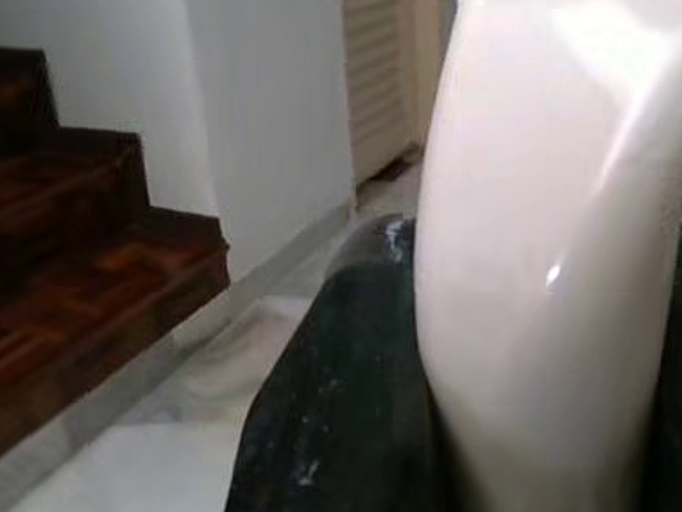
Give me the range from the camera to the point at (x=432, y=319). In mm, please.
60 mm.
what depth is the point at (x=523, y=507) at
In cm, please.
6.0 cm.
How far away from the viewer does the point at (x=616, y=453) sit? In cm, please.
5.8 cm.
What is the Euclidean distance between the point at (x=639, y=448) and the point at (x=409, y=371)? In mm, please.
21 mm.
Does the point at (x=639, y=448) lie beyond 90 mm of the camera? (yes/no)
No.
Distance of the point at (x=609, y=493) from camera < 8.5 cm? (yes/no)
Yes.
